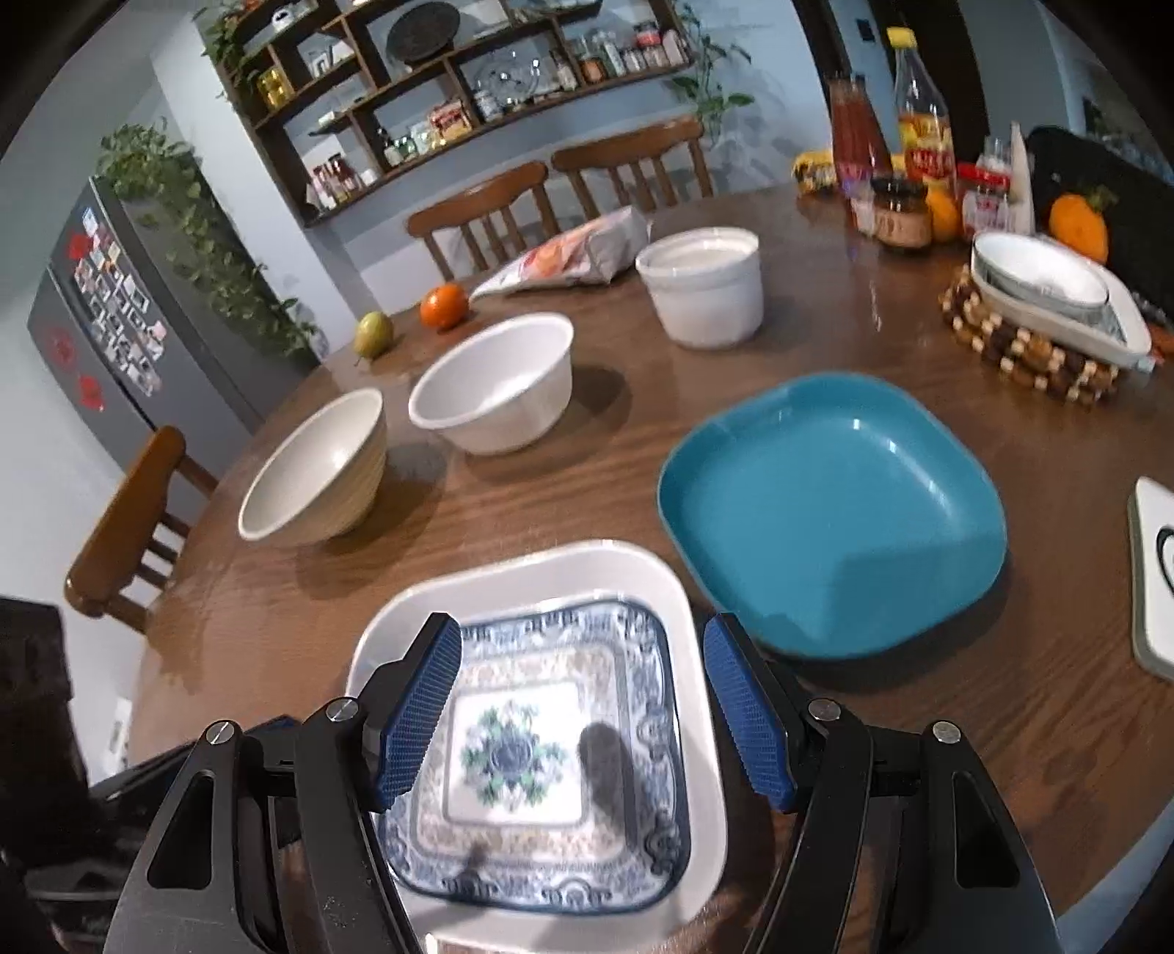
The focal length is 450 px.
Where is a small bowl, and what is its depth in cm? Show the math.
Position in the image: (515, 402)
Edges: (422, 429), (569, 355)
Size in the image = √((569 - 422)² + (429 - 355)²) = 165 px
True size ≈ 9.0 cm
Distance from the camera = focal length × true size / size in the image = 450 × 9.0 / 165 = 24.5 cm
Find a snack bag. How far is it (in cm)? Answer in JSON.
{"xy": [593, 253], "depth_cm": 37.8}
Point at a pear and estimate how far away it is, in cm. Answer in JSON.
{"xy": [373, 336], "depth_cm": 50.7}
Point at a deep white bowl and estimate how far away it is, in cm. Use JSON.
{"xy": [703, 276], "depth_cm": 22.6}
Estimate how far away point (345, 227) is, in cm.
113.7
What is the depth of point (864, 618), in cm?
13.1
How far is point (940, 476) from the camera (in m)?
0.14
